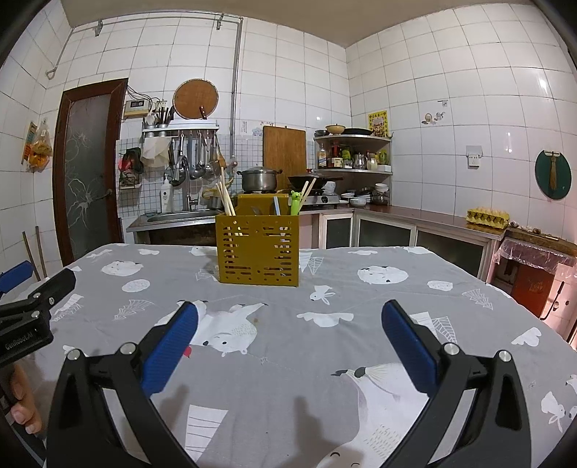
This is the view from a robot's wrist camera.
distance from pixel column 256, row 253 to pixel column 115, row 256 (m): 0.44
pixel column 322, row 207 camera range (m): 1.58
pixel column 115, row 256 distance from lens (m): 0.49
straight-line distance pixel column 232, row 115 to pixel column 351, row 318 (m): 1.80
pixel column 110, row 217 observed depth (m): 1.31
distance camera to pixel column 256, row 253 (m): 0.40
